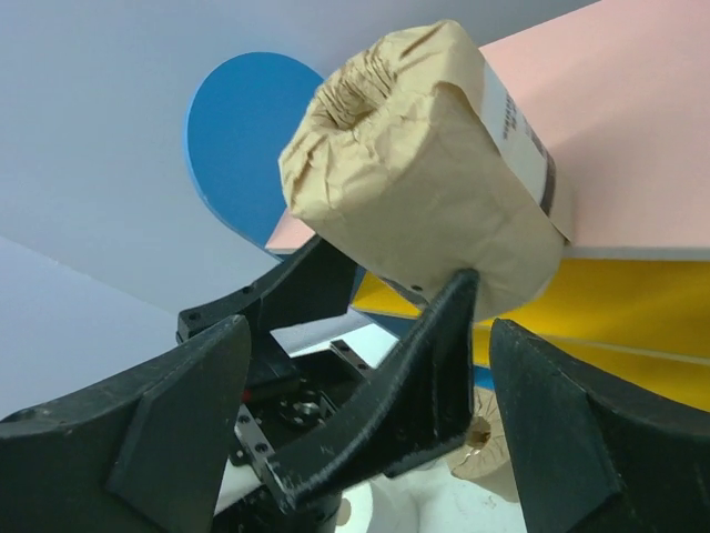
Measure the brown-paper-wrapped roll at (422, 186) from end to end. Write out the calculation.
Real size ~ 14.0 cm
Endpoints: (342, 67), (506, 310)
Apparent size = sqrt((506 - 342)**2 + (310 - 67)**2) = 293 px
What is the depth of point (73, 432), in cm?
6.3
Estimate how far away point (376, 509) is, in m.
0.622
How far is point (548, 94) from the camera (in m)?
0.316
